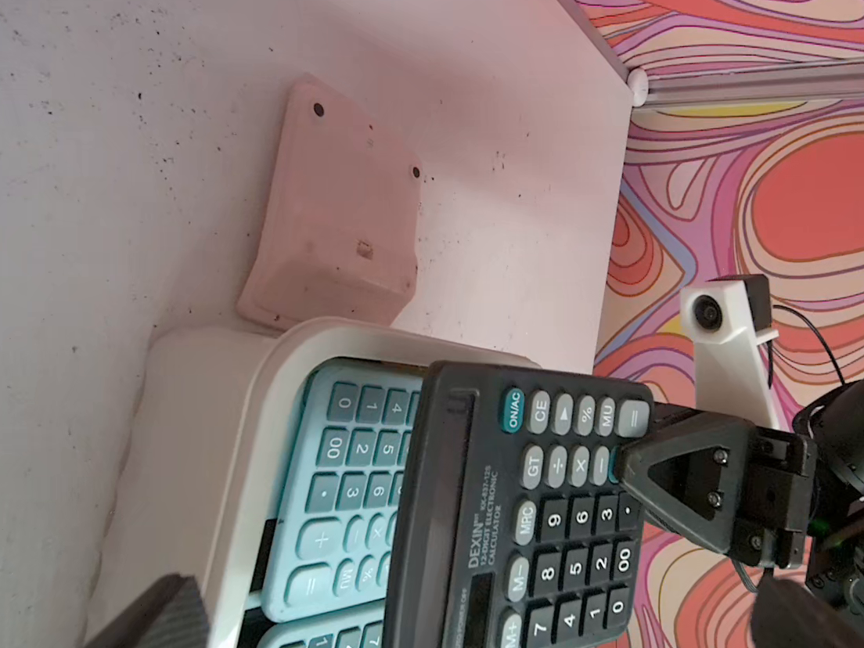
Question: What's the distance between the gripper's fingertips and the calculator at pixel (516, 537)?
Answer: 12.3 centimeters

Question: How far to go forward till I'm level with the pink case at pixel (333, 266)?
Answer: 24.5 centimeters

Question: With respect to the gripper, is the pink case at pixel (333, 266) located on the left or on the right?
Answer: left

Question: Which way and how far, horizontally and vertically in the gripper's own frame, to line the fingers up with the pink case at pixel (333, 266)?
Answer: left: 10.9 centimeters and down: 3.7 centimeters

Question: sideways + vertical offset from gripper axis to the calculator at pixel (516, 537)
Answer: right: 0.4 centimeters and down: 8.5 centimeters

